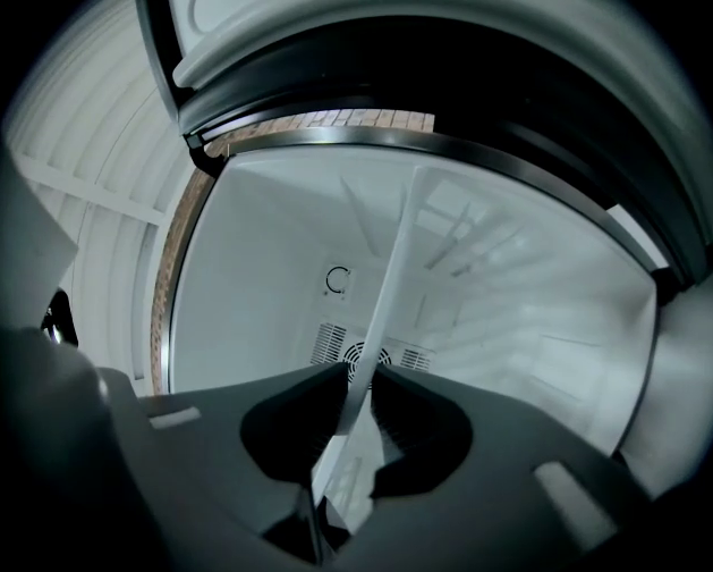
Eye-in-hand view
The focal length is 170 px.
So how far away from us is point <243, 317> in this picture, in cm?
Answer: 16.6 centimetres.
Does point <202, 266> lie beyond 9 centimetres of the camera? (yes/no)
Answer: Yes
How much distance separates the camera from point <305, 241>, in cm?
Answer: 23.8 centimetres.
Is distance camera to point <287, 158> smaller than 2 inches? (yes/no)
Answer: No
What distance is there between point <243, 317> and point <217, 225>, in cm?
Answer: Looks like 9.8 centimetres.
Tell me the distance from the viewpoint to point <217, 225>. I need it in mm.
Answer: Maybe 117 millimetres.
